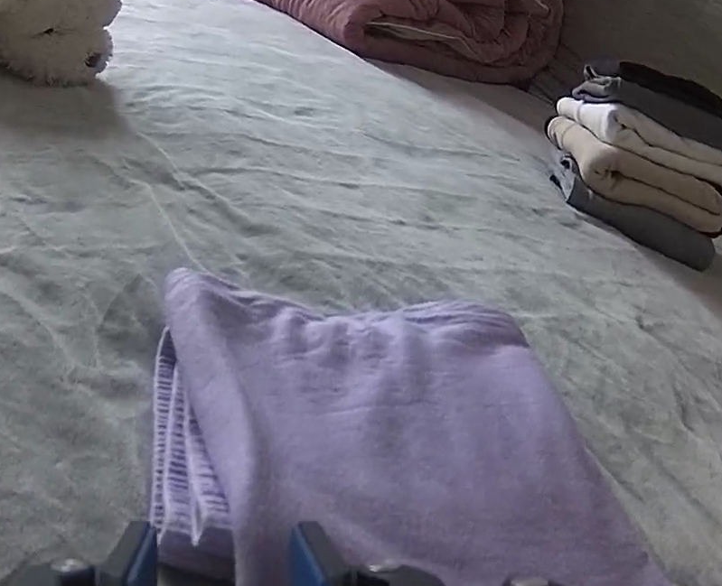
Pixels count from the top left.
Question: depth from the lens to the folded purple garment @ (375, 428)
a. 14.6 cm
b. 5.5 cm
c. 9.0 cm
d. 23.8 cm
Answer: d

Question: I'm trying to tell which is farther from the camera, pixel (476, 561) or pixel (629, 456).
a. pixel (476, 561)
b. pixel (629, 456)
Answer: b

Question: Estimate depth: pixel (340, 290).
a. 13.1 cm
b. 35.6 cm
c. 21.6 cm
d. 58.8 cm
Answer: b

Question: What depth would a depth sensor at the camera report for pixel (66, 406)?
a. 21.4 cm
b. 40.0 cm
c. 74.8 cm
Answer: a

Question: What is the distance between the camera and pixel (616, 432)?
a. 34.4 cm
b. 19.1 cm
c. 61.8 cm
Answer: a

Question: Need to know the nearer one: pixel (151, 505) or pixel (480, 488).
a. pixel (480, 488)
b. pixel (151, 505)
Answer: b

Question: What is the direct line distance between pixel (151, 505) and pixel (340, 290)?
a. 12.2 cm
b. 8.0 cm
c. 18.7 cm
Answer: c

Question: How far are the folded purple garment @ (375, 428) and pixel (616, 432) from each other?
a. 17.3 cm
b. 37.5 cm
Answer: a

